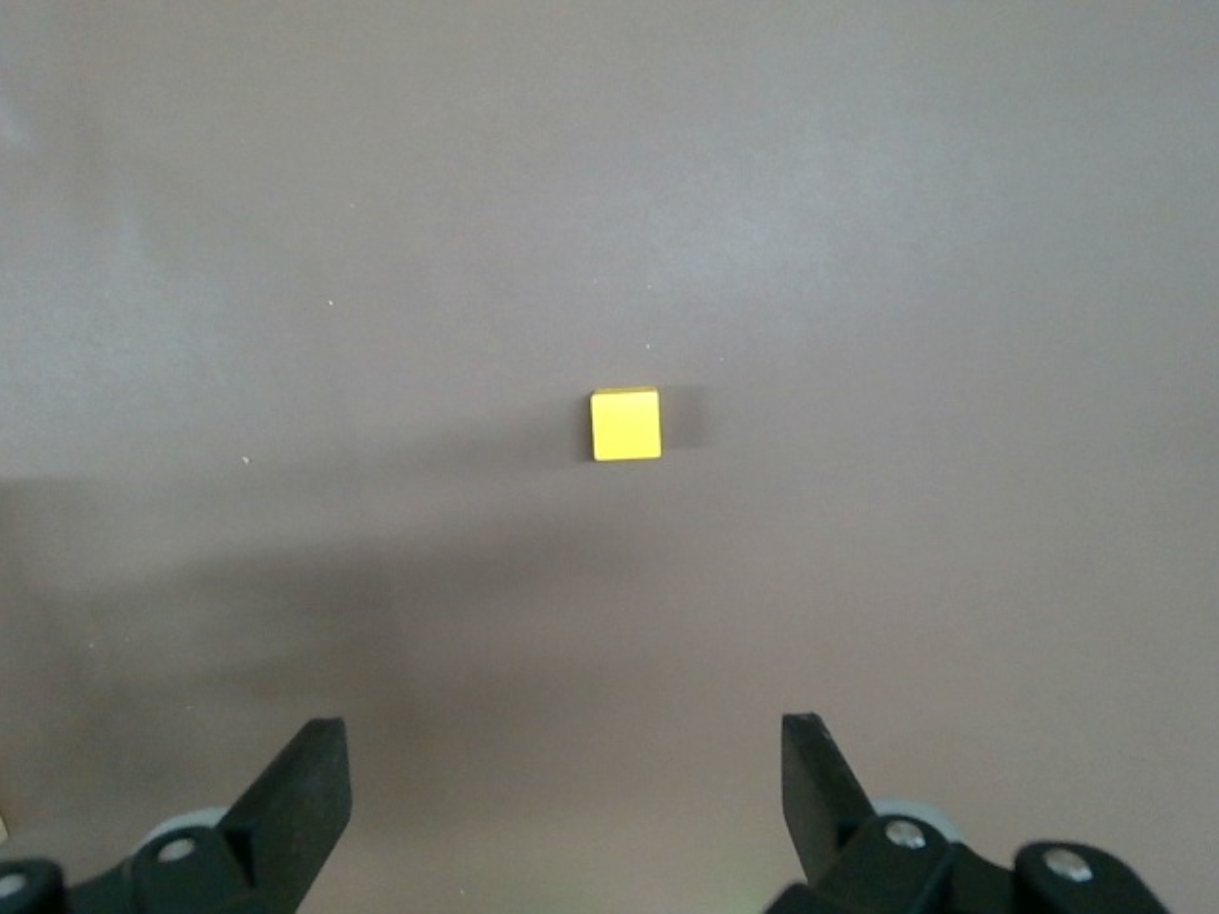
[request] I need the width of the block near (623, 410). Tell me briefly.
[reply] Looks like 1.9 inches.
